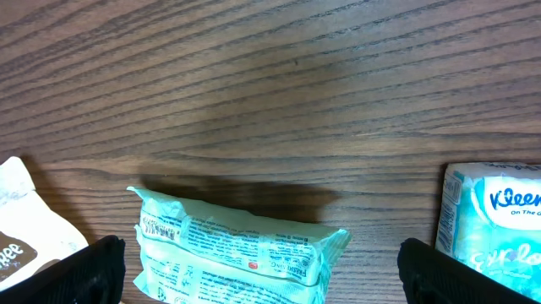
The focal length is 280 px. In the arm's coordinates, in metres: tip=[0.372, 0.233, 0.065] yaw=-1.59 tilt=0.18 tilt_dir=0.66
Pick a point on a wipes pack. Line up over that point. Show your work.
Wipes pack: at (224, 256)
Going straight down, the gripper lands at: (282, 176)
Gap right in the picture ≈ -0.028 m
Gap up in the picture ≈ -0.038 m
Picture right, in the arm's axes = (cos(yaw), sin(yaw)) = (cos(-1.59), sin(-1.59)) = (-0.019, -1.000)
Picture up, in the arm's axes = (-sin(yaw), cos(yaw)) = (1.000, -0.019)
Move = gap right × picture right + gap up × picture up = -0.028 × (-0.019, -1.000) + (-0.038) × (1.000, -0.019) = (-0.037, 0.029) m
Goal = tip + move = (0.372, 0.233) + (-0.037, 0.029) = (0.335, 0.262) m
Distance to move = √((-0.037)² + 0.029²) = 0.047 m
Lined up before the move (within 0.02 m)? 0.047 ≥ 0.02, so no
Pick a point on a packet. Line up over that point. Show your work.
Packet: at (40, 239)
Going straight down, the gripper lands at: (282, 176)
Gap right in the picture ≈ -0.168 m
Gap up in the picture ≈ -0.053 m
Picture right, in the arm's axes = (cos(yaw), sin(yaw)) = (cos(-1.59), sin(-1.59)) = (-0.019, -1.000)
Picture up, in the arm's axes = (-sin(yaw), cos(yaw)) = (1.000, -0.019)
Move = gap right × picture right + gap up × picture up = -0.168 × (-0.019, -1.000) + (-0.053) × (1.000, -0.019) = (-0.050, 0.169) m
Goal = tip + move = (0.372, 0.233) + (-0.050, 0.169) = (0.322, 0.402) m
Distance to move = √((-0.050)² + 0.169²) = 0.176 m
Lined up before the move (within 0.02 m)? 0.176 ≥ 0.02, so no
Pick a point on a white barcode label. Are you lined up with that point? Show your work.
White barcode label: at (448, 216)
Going straight down, the gripper lands at: (282, 176)
Gap right in the picture ≈ 0.087 m
Gap up in the picture ≈ -0.011 m
Picture right, in the arm's axes = (cos(yaw), sin(yaw)) = (cos(-1.59), sin(-1.59)) = (-0.019, -1.000)
Picture up, in the arm's axes = (-sin(yaw), cos(yaw)) = (1.000, -0.019)
Move = gap right × picture right + gap up × picture up = 0.087 × (-0.019, -1.000) + (-0.011) × (1.000, -0.019) = (-0.013, -0.087) m
Goal = tip + move = (0.372, 0.233) + (-0.013, -0.087) = (0.359, 0.146) m
Distance to move = √((-0.013)² + (-0.087)²) = 0.088 m
Lined up (within 0.02 m)? 0.088 ≥ 0.02, so no
